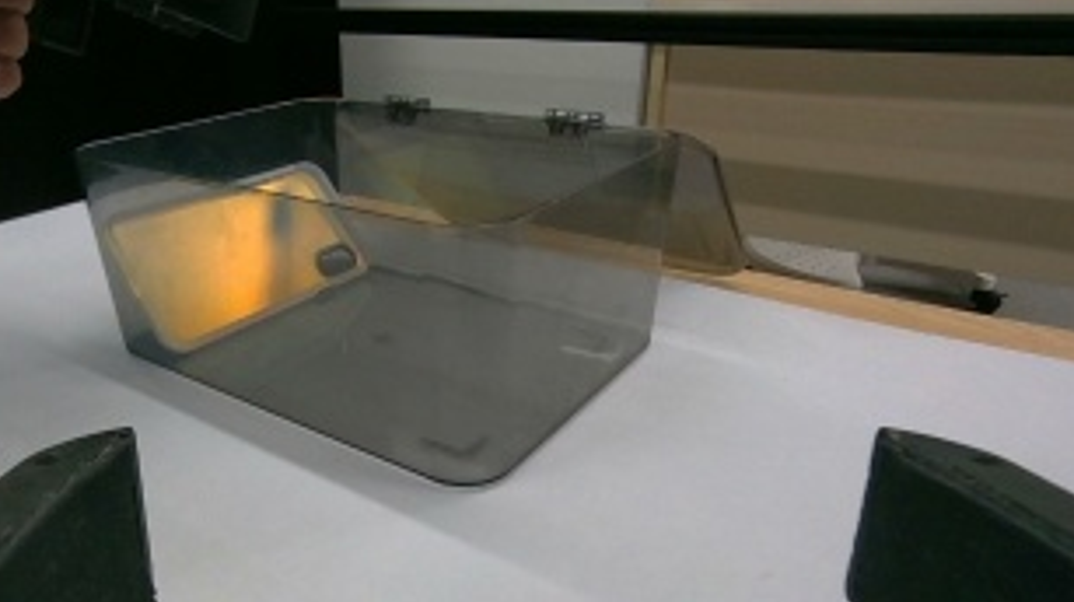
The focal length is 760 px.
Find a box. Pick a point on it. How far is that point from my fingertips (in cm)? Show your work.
Where the fingertips would meet: pixel (488, 452), depth ≈ 11.2 cm
Box: pixel (386, 260), depth ≈ 24.5 cm
Forward = object depth - fingertip depth = 24.5 - 11.2 = 13.3 cm
Right of the fingertips ≈ -2.2 cm
Down from the fingertips ≈ -5.4 cm
Distance = √(forward² + right² + down²) = √(13.3² + (-2.2)² + (-5.4)²) = 14.5 cm
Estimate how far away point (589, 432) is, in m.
0.308
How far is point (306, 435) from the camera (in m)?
0.312
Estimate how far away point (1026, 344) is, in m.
0.393
